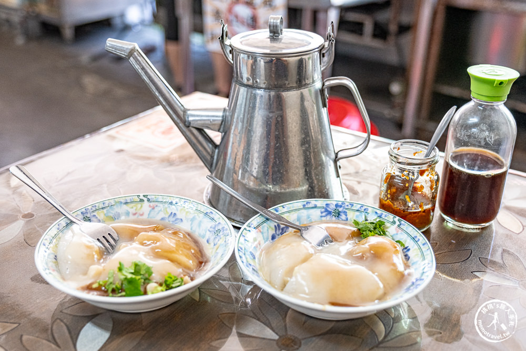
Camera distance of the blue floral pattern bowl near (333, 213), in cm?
63.9 centimeters

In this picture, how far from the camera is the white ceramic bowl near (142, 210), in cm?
64.4 centimeters

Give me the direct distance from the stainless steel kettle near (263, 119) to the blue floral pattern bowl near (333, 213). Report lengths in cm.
10.0 centimeters

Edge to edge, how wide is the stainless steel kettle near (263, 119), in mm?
244 millimeters

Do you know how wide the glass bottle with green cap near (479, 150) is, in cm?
5.9 centimeters

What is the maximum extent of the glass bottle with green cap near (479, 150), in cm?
14.6 centimeters

